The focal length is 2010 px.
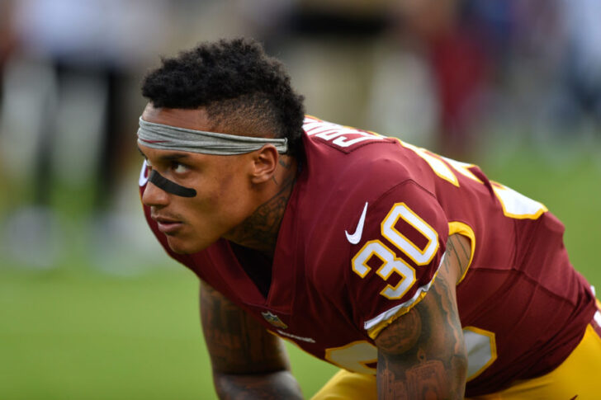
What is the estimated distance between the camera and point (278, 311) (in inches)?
262

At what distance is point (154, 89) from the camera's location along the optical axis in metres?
6.43

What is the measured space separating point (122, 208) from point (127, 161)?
0.73 meters

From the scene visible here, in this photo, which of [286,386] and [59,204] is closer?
[286,386]

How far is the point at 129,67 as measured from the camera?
2055cm

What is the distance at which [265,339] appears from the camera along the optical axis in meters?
8.13

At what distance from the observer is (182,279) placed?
17.3 m

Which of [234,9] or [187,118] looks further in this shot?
[234,9]

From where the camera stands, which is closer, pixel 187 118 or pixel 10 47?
pixel 187 118

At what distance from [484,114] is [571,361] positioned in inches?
896

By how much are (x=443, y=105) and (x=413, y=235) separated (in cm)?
1944

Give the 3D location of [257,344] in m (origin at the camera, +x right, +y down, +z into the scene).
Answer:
(-0.17, 0.58, 8.09)

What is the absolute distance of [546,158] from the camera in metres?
29.9

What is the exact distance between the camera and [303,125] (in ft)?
23.1

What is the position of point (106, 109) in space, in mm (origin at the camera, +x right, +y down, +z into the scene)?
(-1970, -924, 20484)

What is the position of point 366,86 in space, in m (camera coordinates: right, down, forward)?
(0.81, -1.40, 24.66)

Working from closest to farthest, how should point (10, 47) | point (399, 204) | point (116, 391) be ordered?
point (399, 204) → point (116, 391) → point (10, 47)

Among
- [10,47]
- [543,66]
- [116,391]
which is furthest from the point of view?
[543,66]

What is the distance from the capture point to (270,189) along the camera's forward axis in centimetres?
659

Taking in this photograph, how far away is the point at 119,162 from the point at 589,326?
44.3ft

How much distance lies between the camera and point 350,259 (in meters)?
5.96

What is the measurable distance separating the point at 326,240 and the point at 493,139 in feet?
80.7

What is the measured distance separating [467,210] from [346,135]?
0.48 m
